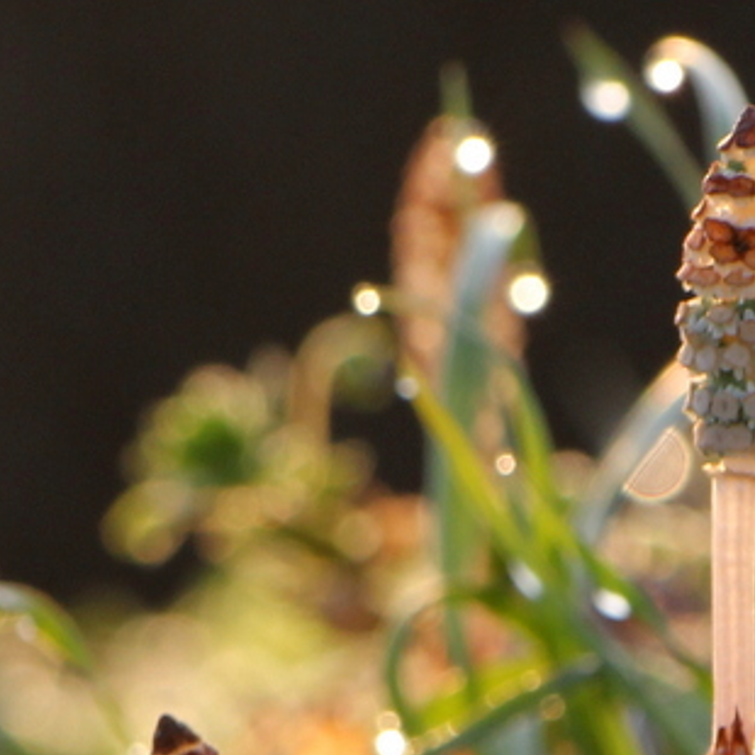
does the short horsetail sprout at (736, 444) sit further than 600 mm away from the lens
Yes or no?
no
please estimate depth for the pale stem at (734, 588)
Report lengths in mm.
260 mm
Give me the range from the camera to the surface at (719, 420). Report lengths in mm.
251 mm
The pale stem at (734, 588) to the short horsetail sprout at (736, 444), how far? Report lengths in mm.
15 mm
